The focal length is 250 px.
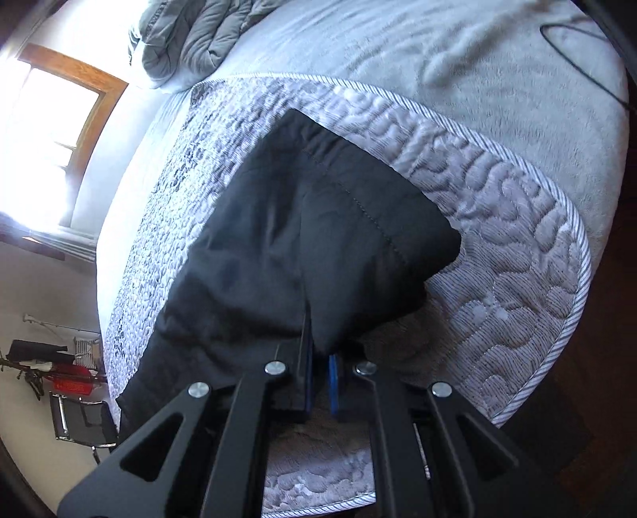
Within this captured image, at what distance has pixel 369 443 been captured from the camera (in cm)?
13.1

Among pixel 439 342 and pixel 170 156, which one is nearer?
pixel 439 342

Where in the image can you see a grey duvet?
[191,36]

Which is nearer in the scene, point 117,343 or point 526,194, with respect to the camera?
point 526,194

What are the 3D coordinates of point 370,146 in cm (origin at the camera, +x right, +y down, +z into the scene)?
(3.9, -9.0, 17.3)

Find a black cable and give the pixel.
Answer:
(572, 61)

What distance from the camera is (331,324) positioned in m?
0.12

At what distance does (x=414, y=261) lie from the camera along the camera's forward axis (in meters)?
0.11

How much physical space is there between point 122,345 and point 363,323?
0.77 m

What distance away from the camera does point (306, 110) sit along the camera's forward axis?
220 mm

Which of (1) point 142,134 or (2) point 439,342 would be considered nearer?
(2) point 439,342

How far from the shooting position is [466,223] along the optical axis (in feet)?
0.44

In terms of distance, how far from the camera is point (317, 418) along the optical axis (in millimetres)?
164

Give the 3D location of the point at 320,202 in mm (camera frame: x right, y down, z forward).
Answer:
(0, -39, 157)

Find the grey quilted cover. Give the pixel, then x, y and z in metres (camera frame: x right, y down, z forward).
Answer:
(517, 238), at (0.119, -0.014, 0.112)

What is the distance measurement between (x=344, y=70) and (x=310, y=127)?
11.1 centimetres

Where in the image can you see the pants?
[318, 247]

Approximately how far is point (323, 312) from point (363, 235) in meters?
0.05

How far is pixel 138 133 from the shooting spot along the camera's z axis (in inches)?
49.40

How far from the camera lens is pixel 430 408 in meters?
0.06

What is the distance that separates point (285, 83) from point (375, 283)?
297 millimetres

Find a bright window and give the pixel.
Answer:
[47, 132]
